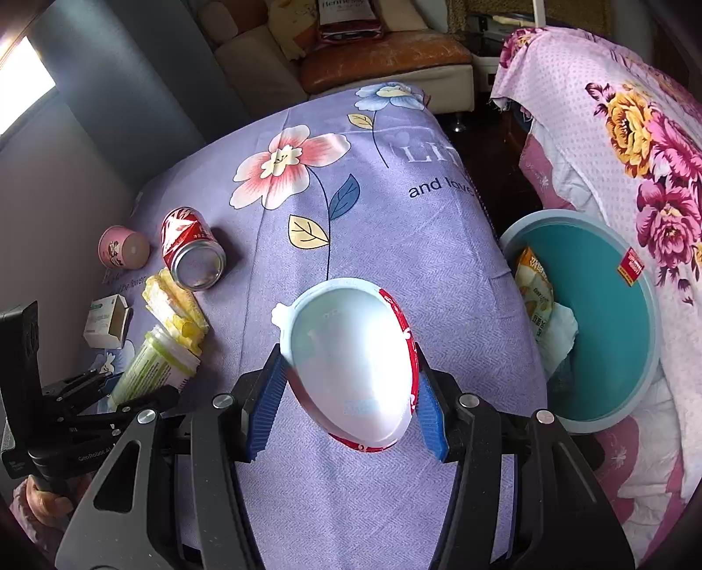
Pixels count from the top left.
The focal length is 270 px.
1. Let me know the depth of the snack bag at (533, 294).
About 27.5cm
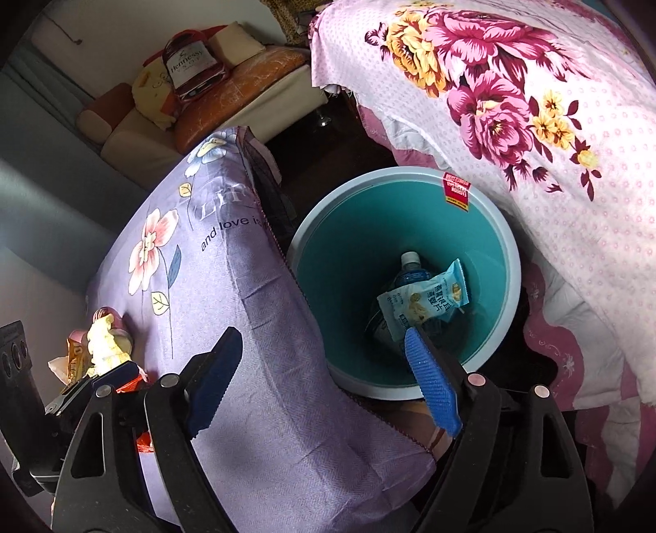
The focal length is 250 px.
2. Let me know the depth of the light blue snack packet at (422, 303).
About 31.5cm
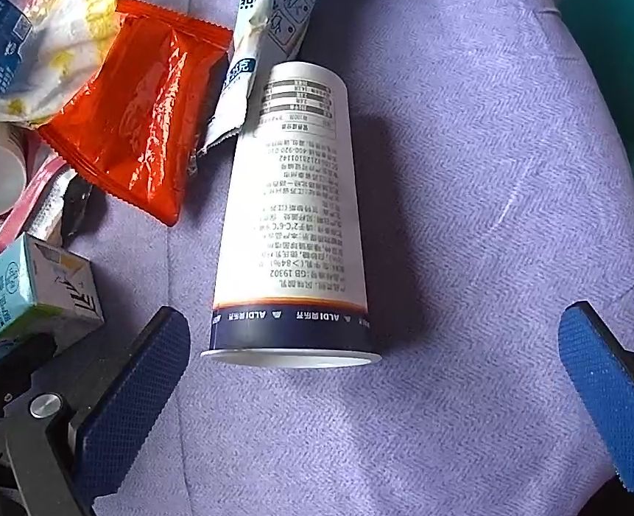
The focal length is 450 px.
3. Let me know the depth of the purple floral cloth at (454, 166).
About 17.7cm
